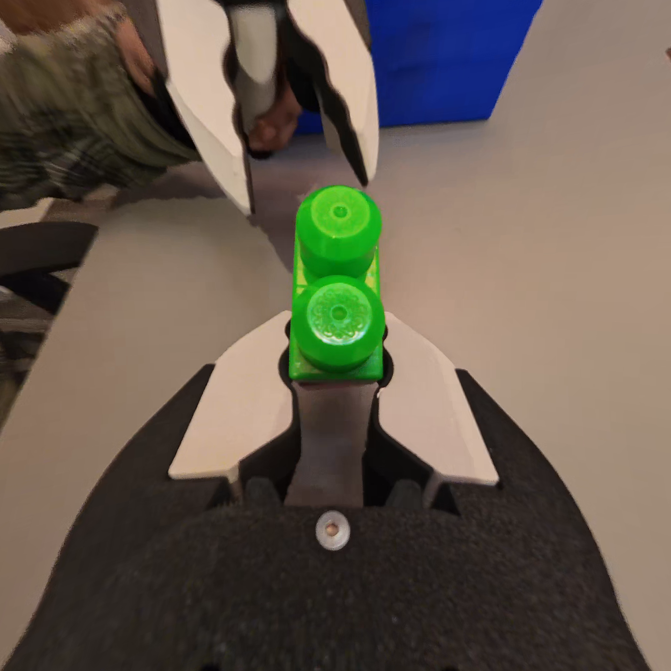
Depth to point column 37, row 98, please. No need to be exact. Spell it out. eight inches
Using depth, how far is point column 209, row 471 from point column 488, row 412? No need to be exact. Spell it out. three inches
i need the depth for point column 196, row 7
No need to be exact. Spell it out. five inches
